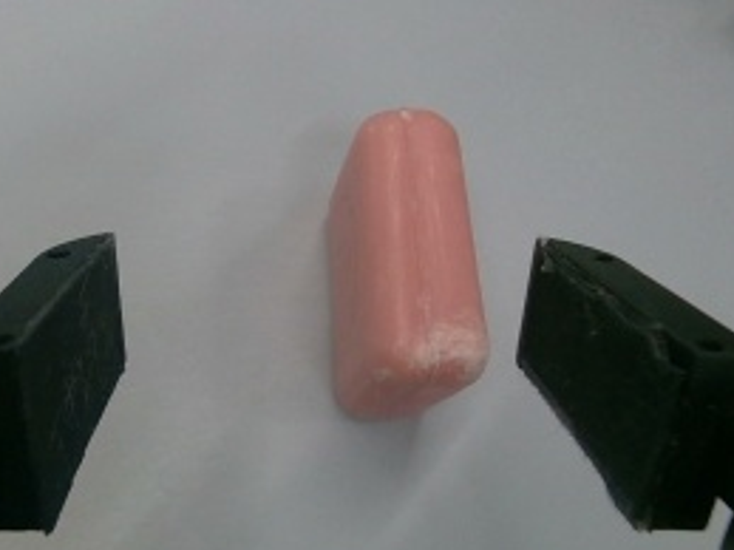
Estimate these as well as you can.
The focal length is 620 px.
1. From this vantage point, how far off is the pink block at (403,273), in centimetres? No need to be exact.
15 cm
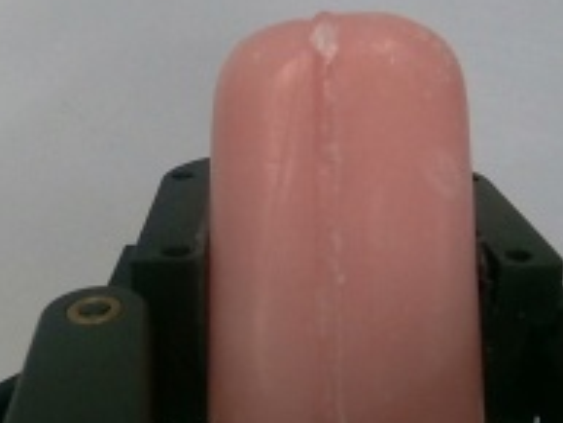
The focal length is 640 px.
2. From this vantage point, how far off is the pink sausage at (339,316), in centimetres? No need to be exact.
6 cm
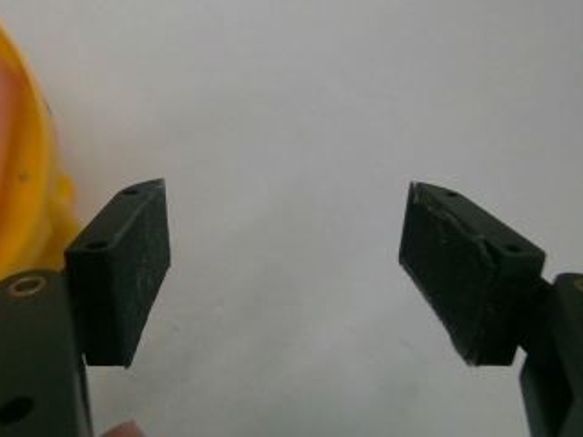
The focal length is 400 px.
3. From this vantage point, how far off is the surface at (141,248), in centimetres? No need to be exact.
9 cm
